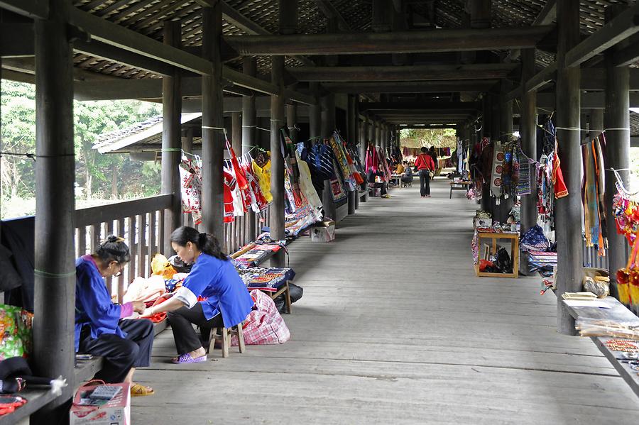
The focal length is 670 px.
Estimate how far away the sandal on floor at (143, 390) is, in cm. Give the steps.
Opposite edges: (130, 390), (154, 391)
Real size ≈ 14.6 cm
Apparent size = √((154 - 130)² + (391 - 390)²) = 24 px
Depth = focal length × real size / apparent size = 670 × 14.6 / 24 = 407.6 cm
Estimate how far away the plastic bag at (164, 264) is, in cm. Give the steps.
Opposite edges: (151, 273), (177, 273)
Real size ≈ 23.0 cm
Apparent size = 177 - 151 = 26 px
Depth = focal length × real size / apparent size = 670 × 23.0 / 26 = 592.7 cm
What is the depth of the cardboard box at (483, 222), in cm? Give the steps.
Opposite edges: (472, 222), (492, 222)
Real size ≈ 28.0 cm
Apparent size = 492 - 472 = 20 px
Depth = focal length × real size / apparent size = 670 × 28.0 / 20 = 938.0 cm
